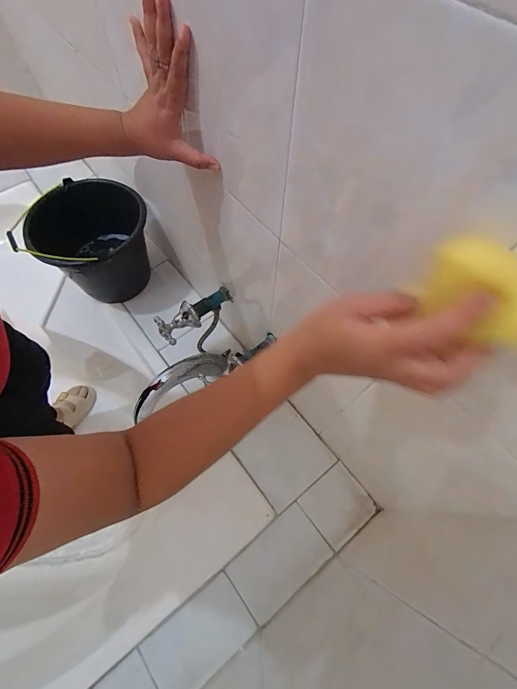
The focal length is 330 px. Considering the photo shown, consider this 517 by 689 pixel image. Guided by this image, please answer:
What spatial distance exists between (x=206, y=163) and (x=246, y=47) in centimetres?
15.2

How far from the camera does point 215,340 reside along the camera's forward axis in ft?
2.97

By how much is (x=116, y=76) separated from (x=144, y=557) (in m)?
0.94

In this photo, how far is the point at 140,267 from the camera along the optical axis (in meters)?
0.92

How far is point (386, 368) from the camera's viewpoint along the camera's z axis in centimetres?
26.1

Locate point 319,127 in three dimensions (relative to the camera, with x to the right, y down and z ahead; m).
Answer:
(0.049, -0.173, 0.261)

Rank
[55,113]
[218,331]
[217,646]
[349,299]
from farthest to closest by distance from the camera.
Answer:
[218,331] > [217,646] > [55,113] > [349,299]

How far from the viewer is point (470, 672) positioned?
253 millimetres

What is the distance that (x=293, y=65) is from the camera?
249 mm

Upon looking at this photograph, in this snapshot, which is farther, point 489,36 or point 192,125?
point 192,125

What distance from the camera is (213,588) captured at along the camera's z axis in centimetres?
66.2

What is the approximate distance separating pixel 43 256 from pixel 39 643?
848mm

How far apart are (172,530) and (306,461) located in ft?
1.12

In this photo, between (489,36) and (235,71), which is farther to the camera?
(235,71)

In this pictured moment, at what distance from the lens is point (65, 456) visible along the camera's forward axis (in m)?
0.29

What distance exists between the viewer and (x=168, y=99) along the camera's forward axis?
378mm

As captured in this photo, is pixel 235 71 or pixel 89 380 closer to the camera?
pixel 235 71

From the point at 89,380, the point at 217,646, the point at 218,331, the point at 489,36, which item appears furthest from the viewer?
the point at 89,380

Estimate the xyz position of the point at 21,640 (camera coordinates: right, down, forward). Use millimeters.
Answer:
(-523, 652, 716)

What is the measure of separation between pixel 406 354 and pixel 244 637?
2.175 ft

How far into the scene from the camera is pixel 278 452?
0.80 meters

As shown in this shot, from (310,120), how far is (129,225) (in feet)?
2.76

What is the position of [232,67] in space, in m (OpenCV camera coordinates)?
(-0.025, -0.266, 0.311)
